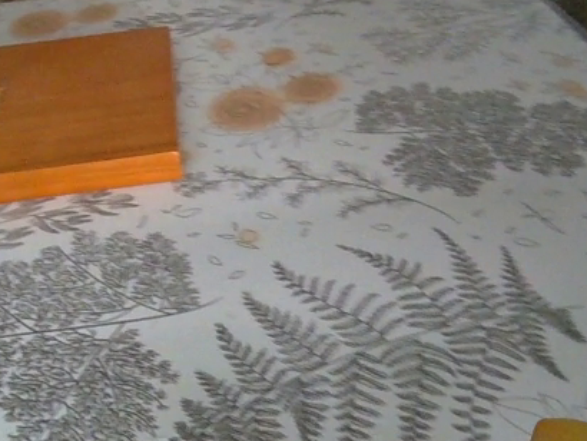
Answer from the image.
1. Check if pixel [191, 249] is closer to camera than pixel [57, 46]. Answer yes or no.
Yes.
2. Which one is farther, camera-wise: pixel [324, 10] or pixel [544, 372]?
Pixel [324, 10].
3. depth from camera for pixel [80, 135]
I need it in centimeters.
Approximately 26.7 cm.
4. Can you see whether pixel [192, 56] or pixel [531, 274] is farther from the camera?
Pixel [192, 56].
